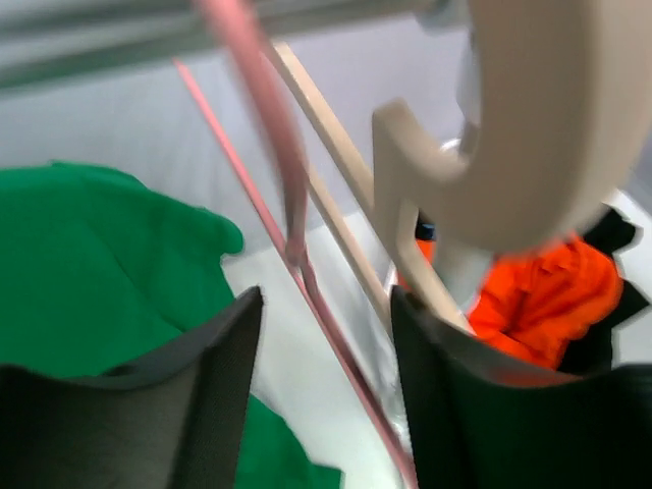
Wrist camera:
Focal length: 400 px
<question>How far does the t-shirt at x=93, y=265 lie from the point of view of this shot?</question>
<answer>0.249 m</answer>
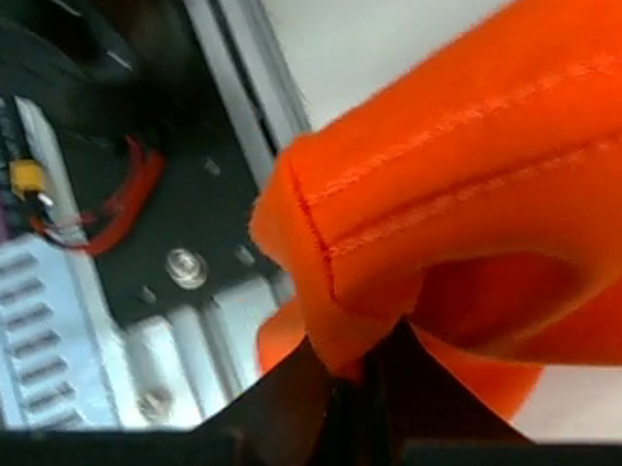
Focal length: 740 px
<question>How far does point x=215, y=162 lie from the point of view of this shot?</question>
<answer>0.309 m</answer>
